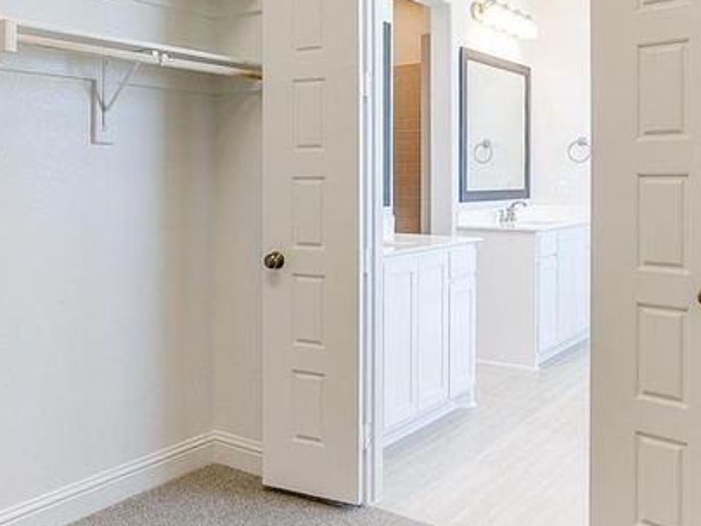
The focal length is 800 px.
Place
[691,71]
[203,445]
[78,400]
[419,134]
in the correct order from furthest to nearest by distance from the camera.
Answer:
[419,134], [203,445], [78,400], [691,71]

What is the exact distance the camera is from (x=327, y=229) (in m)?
2.81

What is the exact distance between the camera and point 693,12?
2.05 metres

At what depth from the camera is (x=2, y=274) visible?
2.44m

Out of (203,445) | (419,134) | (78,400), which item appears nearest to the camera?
(78,400)

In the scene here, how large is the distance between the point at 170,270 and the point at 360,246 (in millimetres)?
797

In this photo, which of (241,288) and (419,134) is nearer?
(241,288)

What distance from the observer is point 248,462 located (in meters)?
3.21

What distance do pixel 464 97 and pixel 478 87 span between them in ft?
0.82

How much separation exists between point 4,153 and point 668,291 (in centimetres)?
197

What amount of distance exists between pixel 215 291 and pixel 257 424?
549 mm

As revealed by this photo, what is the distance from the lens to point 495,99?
568 centimetres

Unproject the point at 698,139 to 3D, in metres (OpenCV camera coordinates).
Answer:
(0.87, -0.32, 2.09)

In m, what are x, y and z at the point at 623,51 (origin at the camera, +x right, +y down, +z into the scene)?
(0.73, -0.58, 2.18)

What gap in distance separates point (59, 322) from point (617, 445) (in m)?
1.76

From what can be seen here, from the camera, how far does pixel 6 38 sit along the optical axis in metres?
2.07

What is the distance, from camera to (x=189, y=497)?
9.71ft

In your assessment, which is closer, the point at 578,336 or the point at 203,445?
the point at 203,445

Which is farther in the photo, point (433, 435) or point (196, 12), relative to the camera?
point (433, 435)

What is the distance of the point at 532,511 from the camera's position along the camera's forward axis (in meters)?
3.00

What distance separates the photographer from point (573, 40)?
6.21 m

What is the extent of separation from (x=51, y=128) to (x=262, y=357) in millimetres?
1176

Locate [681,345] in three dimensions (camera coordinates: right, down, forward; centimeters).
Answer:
(84, 20, 218)
